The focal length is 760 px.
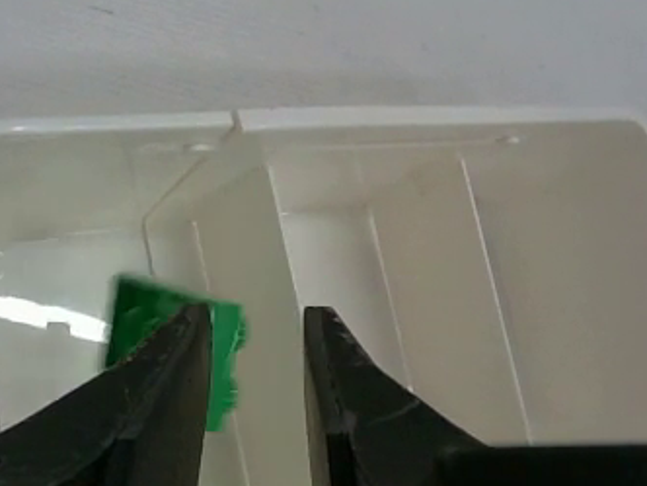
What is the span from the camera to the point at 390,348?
33.7cm

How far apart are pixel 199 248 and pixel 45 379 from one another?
2.94 inches

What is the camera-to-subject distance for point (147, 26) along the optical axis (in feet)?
1.026

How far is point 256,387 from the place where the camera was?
0.888ft

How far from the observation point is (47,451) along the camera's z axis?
7.7 cm

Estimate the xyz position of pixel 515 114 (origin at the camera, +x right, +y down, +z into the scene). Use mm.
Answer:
(70, -47, 282)

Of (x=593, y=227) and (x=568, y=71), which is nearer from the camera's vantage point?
(x=593, y=227)

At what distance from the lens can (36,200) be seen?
0.749 ft

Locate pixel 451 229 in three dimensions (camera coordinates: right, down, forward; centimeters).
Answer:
(5.0, -0.5, 30.4)

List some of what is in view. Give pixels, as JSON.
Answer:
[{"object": "blurred green brick", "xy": [156, 324]}]

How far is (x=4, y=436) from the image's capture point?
0.272 feet

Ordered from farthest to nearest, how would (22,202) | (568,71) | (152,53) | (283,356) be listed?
(568,71)
(152,53)
(283,356)
(22,202)

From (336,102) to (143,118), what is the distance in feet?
0.551

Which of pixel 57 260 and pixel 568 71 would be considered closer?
pixel 57 260

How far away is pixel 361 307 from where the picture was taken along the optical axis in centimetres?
33.4

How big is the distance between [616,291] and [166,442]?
0.282 m

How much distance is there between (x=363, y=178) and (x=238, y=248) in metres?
0.063

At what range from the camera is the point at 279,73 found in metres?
0.345
